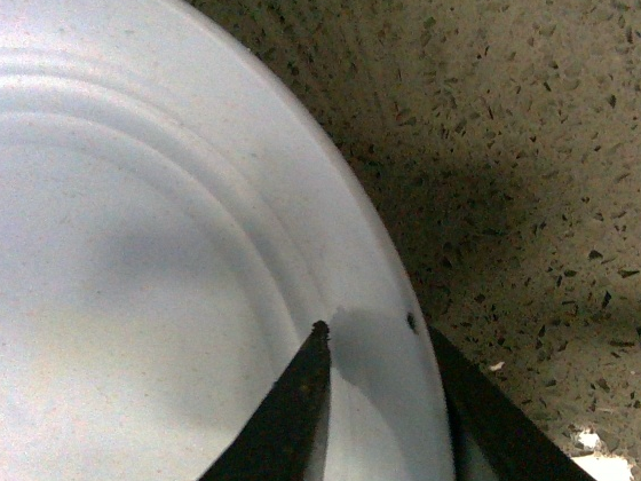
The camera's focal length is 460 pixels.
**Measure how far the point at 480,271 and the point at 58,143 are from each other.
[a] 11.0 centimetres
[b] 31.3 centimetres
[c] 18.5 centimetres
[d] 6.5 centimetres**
a

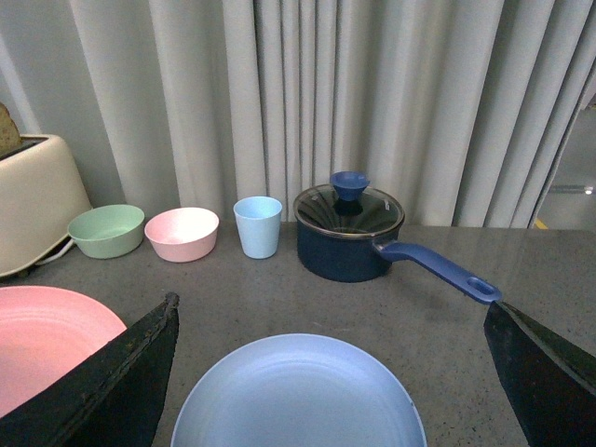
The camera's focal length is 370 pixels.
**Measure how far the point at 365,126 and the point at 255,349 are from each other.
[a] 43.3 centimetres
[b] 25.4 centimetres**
a

